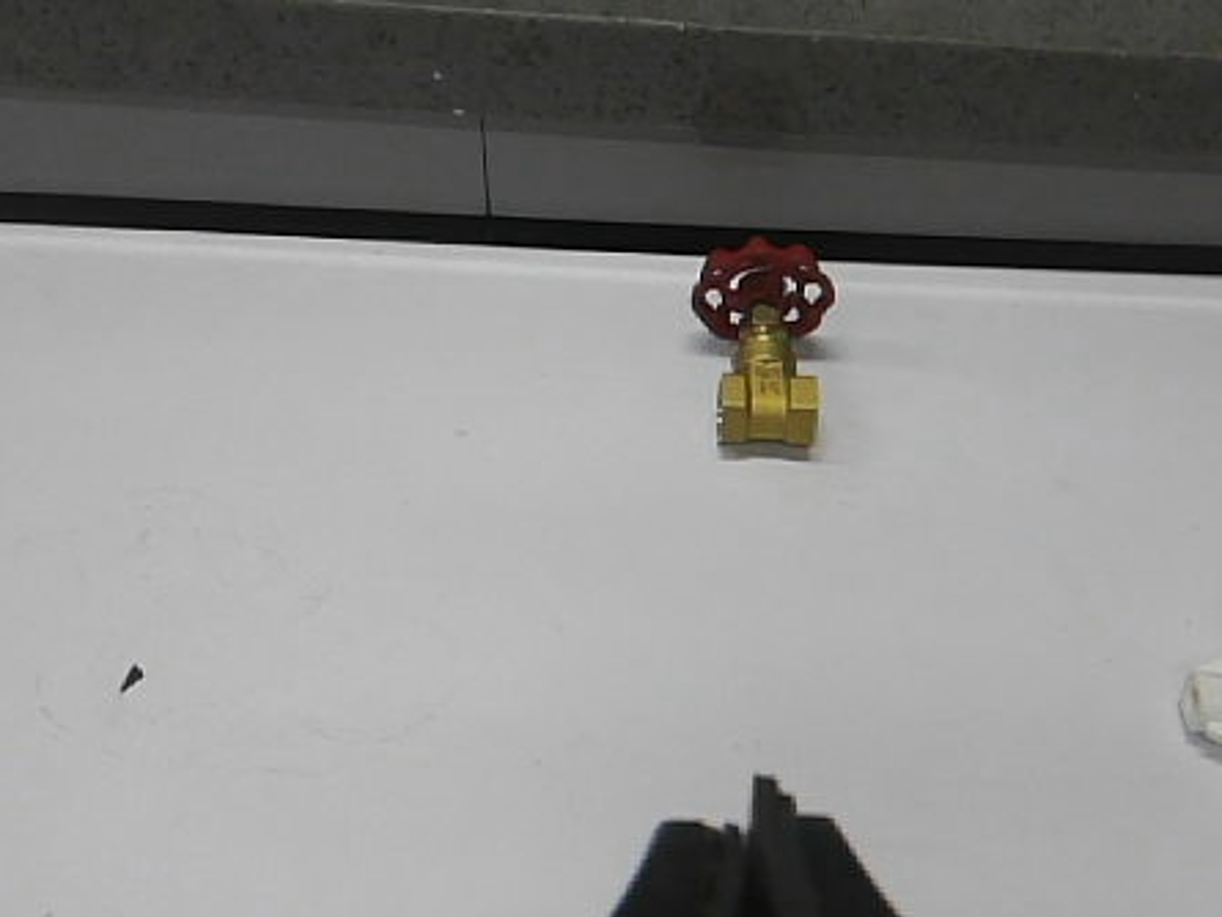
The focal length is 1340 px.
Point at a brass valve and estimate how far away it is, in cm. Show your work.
Position in the image: (767, 295)
Opposite edges: (757, 444), (765, 238)
Size in pixels = √((765 − 757)² + (444 − 238)²) = 206 px
Physical size ≈ 7.5 cm
Distance = focal length × physical size ÷ size in pixels = 1340 × 7.5 ÷ 206 = 48.8 cm
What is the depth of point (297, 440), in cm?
46.0
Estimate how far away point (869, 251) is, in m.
0.566
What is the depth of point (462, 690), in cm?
39.4
